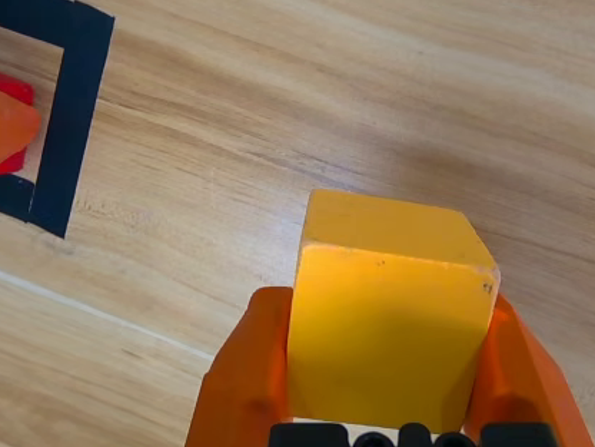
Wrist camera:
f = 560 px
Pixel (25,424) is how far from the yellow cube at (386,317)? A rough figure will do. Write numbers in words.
Two hundred fifty-four millimetres

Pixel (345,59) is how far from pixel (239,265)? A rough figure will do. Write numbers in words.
Ninety-nine millimetres

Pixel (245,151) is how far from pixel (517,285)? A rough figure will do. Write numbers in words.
One hundred twenty-nine millimetres

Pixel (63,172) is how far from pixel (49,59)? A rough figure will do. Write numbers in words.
Forty-nine millimetres

